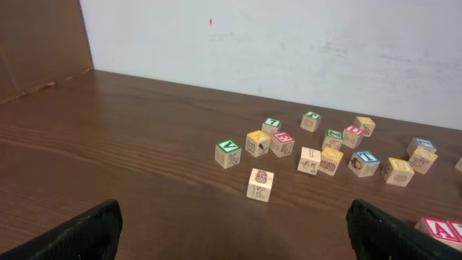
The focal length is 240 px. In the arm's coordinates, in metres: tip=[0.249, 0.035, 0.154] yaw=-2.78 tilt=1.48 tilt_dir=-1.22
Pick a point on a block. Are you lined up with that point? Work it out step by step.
Block: at (437, 227)
Going straight down, the gripper lands: below the image
Offset right in the image: about 0.251 m
Offset up in the image: about 0.108 m
Image right, in the arm's axes = (cos(yaw), sin(yaw)) = (cos(-2.78), sin(-2.78)) = (-0.935, -0.354)
Image up, in the arm's axes = (-sin(yaw), cos(yaw)) = (0.354, -0.935)
Move = offset right * image right + offset up * image up = 0.251 * (-0.935, -0.354) + 0.108 * (0.354, -0.935) = (-0.196, -0.190) m
Goal = tip + move = (0.249, 0.035) + (-0.196, -0.190) = (0.053, -0.155) m
Distance to move = sqrt((-0.196)^2 + (-0.190)^2) = 0.273 m
Lined up (within 0.02 m)? 0.273 >= 0.02, so no
